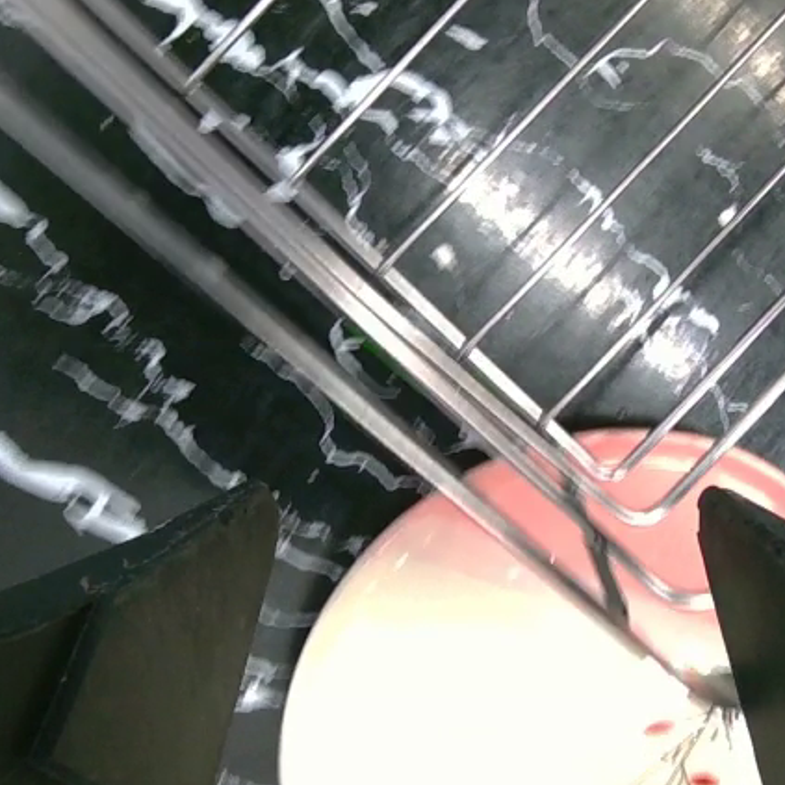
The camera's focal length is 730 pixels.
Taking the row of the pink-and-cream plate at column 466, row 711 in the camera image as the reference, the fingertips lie above it.
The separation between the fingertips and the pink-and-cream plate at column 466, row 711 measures 5.1 inches.
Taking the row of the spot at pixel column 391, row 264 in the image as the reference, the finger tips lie below it.
